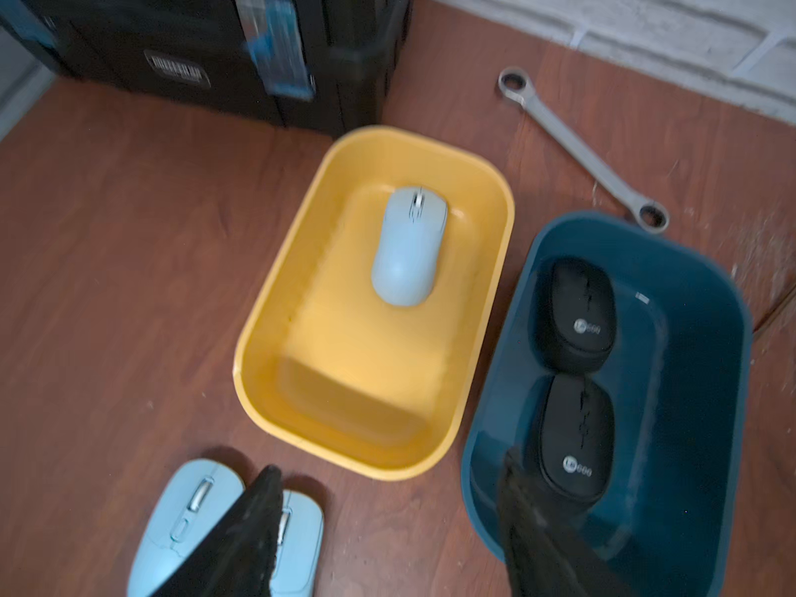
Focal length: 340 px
Q: Stitching this image onto the left end of a panorama, would the blue bin at (672, 376) sit nearer the stitch line than the far edge?
A: Yes
Q: In a mirror-image copy of this picture, where would the pale mouse at (417, 210) be relative to the black mouse at (576, 322): right or left?
A: Right
Q: Wiping the photo from its right edge toward its left edge, which gets reached sooner, the black mouse at (576, 322) or the pale mouse at (417, 210)?
A: The black mouse
